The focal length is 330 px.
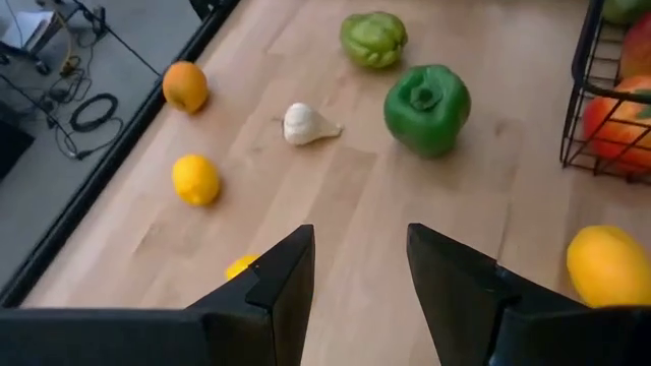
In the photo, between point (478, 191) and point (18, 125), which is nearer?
point (478, 191)

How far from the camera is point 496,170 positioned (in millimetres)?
330

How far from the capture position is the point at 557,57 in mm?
374

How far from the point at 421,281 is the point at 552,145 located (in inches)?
12.40

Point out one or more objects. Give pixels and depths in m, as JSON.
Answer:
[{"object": "dark green pepper", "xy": [427, 107], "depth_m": 0.296}]

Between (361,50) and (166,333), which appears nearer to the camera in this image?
(166,333)

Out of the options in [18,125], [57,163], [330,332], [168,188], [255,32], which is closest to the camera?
[330,332]

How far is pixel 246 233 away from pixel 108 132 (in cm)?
198.4

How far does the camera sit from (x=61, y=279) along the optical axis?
0.402m

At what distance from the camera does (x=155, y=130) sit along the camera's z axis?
48.4cm

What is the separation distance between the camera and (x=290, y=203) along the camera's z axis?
0.371 m

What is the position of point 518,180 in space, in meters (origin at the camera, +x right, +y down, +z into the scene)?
(0.186, -0.006, 0.320)

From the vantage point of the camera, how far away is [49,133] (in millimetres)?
2060

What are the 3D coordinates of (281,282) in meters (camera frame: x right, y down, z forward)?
(-0.010, 0.020, 0.068)

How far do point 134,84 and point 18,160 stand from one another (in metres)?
0.840

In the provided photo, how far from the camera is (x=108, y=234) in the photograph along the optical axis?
1.368ft

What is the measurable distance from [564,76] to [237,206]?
39.5 cm

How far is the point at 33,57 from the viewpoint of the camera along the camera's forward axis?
2.372m
